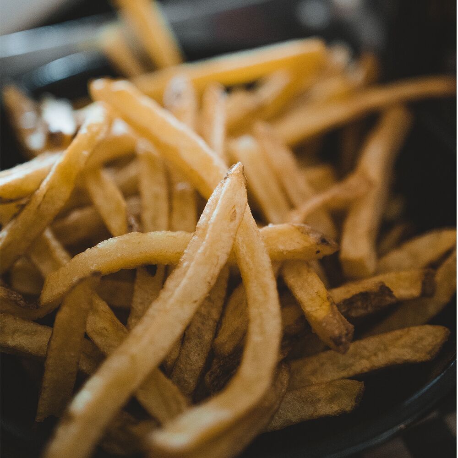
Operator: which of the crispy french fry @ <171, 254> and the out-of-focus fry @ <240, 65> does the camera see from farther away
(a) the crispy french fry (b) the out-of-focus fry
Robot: b
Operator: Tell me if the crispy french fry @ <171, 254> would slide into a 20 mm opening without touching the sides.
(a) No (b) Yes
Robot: b
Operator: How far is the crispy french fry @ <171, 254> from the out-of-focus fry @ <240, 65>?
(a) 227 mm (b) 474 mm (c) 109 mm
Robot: c
